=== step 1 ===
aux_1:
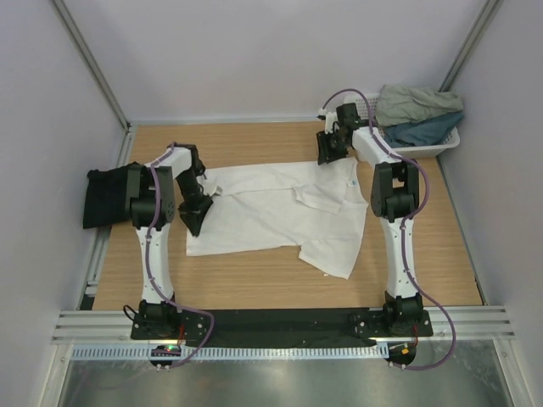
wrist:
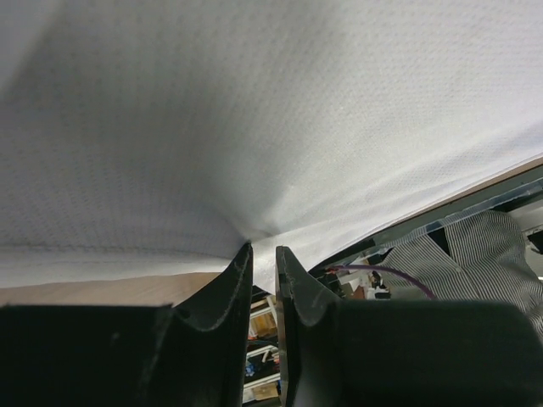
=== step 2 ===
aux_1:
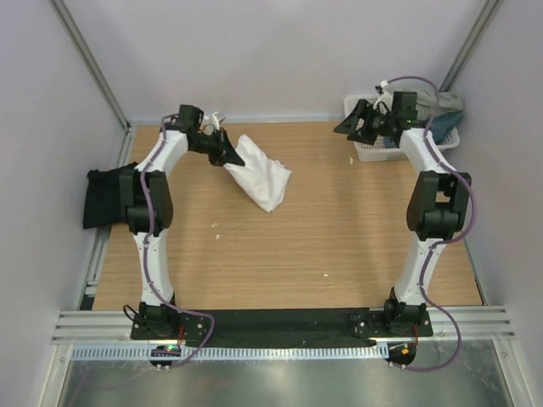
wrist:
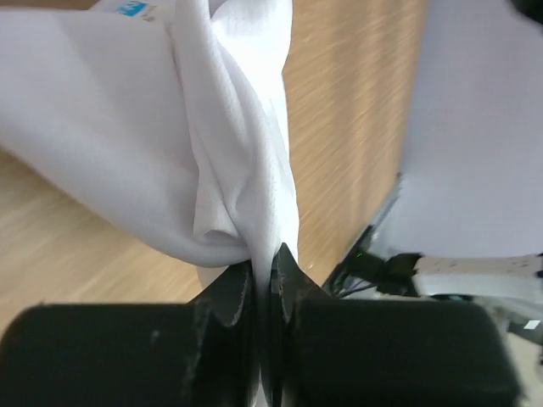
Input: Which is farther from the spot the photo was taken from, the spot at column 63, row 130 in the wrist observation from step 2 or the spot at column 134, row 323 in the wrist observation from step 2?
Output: The spot at column 63, row 130 in the wrist observation from step 2
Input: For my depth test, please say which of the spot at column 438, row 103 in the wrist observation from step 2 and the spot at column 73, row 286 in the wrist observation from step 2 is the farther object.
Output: The spot at column 438, row 103 in the wrist observation from step 2
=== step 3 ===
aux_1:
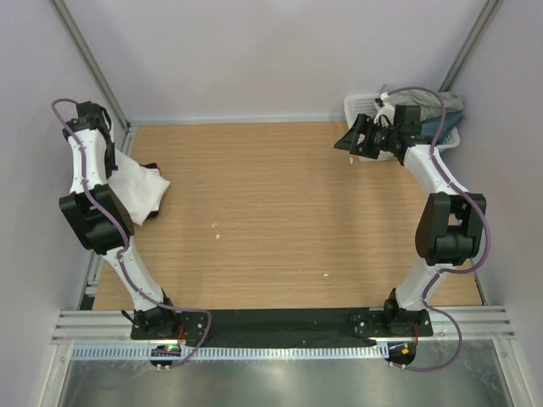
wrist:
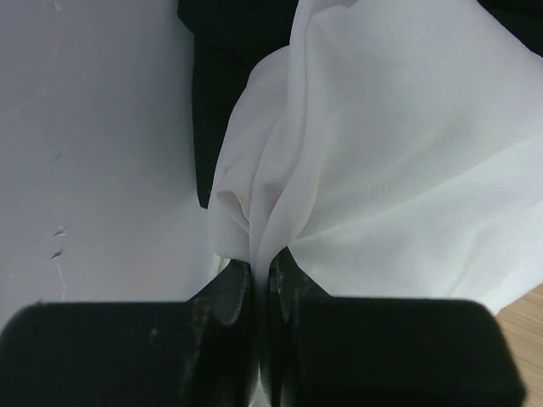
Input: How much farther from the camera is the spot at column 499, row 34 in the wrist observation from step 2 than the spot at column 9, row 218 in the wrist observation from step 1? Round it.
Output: 52 cm
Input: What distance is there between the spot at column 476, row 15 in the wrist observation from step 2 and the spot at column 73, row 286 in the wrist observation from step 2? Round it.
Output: ~77 cm
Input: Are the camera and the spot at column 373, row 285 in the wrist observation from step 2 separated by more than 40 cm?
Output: Yep
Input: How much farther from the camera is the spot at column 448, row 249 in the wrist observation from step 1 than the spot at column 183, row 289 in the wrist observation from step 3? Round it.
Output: 59 cm
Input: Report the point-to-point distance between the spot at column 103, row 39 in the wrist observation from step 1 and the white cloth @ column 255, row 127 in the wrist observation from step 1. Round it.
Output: ~5 cm
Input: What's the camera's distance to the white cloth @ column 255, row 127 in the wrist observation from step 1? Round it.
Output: ~10 cm
